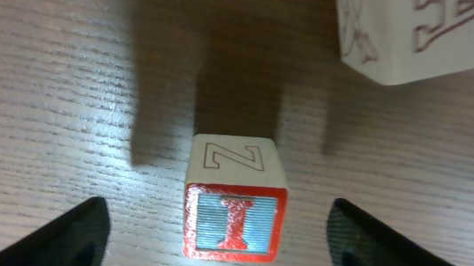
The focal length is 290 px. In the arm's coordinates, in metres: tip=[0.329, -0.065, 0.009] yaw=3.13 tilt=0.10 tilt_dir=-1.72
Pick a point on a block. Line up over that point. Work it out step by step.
Block: at (236, 189)
Where the gripper would land: (212, 212)
Gap right in the picture ≈ 0.007 m
Gap up in the picture ≈ 0.016 m
Picture right, in the arm's axes = (cos(yaw), sin(yaw)) = (cos(3.13), sin(3.13)) = (-1.000, 0.012)
Picture up, in the arm's axes = (-sin(yaw), cos(yaw)) = (-0.012, -1.000)
Move = gap right × picture right + gap up × picture up = 0.007 × (-1.000, 0.012) + 0.016 × (-0.012, -1.000) = (-0.007, -0.016) m
New position = tip + move = (0.329, -0.065) + (-0.007, -0.016) = (0.322, -0.081) m
Distance to move = √((-0.007)² + (-0.016)²) = 0.017 m
Lined up already (within 0.02 m)? 0.017 < 0.02, so yes
